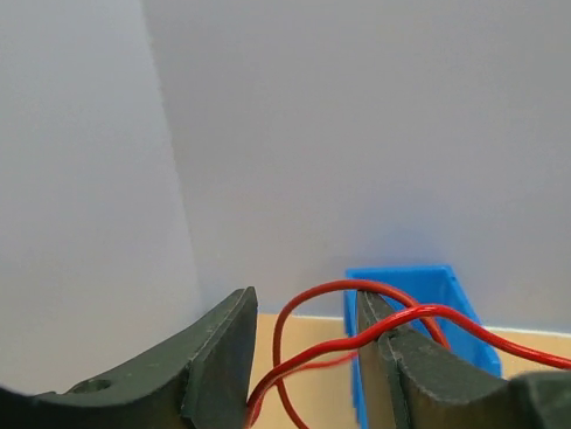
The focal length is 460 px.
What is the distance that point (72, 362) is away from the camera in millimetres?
467

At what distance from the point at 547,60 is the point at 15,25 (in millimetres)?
530

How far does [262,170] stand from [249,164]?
0.020 meters

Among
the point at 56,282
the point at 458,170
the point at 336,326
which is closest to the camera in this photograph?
the point at 56,282

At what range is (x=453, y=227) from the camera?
0.622 metres

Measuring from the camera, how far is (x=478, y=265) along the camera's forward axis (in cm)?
63.6

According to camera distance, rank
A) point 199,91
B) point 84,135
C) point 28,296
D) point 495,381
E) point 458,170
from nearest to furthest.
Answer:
point 495,381 < point 28,296 < point 84,135 < point 458,170 < point 199,91

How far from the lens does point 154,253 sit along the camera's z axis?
2.042ft

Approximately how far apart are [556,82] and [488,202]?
165mm

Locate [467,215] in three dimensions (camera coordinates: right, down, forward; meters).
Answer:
(0.250, 0.001, 0.609)

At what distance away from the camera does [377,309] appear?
11.6 cm

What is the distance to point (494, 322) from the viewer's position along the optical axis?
667mm

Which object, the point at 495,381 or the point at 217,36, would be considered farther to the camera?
the point at 217,36

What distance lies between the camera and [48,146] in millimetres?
438

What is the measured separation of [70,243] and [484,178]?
49.1 centimetres

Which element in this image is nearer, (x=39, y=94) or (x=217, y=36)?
(x=39, y=94)

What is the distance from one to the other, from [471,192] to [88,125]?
0.465m

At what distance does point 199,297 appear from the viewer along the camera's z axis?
76.4 cm

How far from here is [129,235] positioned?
0.564m

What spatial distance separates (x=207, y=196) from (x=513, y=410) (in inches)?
26.75

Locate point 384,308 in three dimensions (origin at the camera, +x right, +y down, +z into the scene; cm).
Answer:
(2.6, 2.5, 11.7)

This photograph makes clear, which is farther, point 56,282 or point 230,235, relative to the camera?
point 230,235

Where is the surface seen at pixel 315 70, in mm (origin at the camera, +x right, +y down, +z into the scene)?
(39, -178, 579)
